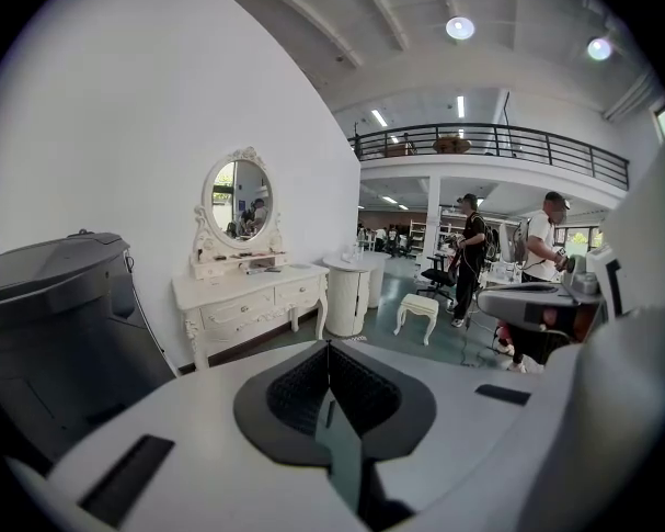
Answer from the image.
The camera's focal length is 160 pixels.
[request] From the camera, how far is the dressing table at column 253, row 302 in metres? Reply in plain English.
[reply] Maybe 0.80 metres.
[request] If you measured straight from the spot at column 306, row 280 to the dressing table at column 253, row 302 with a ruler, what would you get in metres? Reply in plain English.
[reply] They're about 0.38 metres apart.
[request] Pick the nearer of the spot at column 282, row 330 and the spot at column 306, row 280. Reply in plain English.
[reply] The closer one is the spot at column 306, row 280.
